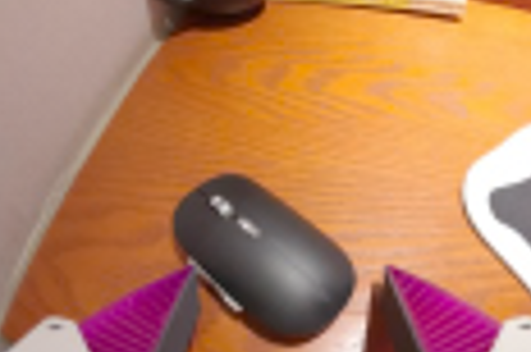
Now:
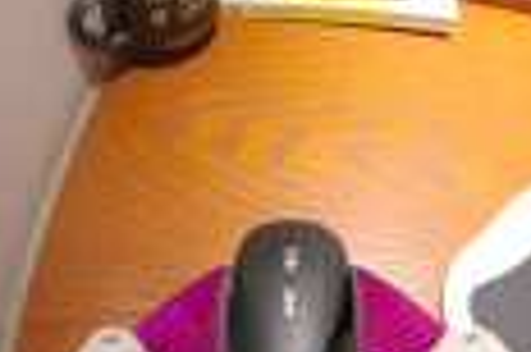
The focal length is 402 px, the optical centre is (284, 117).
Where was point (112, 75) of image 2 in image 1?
[173, 33]
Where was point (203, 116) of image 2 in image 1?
[252, 61]
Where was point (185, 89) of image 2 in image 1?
[237, 44]
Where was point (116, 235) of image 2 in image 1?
[169, 138]
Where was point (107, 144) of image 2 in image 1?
[166, 77]
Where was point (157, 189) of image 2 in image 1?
[210, 107]
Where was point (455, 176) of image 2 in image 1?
[467, 109]
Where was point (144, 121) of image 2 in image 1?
[200, 63]
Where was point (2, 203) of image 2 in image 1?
[71, 92]
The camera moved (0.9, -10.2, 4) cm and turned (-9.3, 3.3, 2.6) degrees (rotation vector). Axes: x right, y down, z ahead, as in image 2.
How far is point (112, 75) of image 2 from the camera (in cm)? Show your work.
Same point in image 1: (173, 33)
Lens distortion: too large to triangulate
Depth by eye ≈ 31.7 cm
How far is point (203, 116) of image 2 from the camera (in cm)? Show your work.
Same point in image 1: (252, 61)
Lens distortion: small
Without the rotation = (252, 61) rotated by (9.3, -3.3, -2.6) degrees = (223, -6)
Disparity in y = -6 - 116 = -122 px
Pixels from centre = -6 - 117 = -123 px
Depth = (focal length × move down - pixels from centre × move ahead) / disparity = (402 × (-10.2) - (-123) × 4) / (-122) = (-4100.4 - (-492)) / (-122) = -3608.4 / (-122) = 29.6 cm
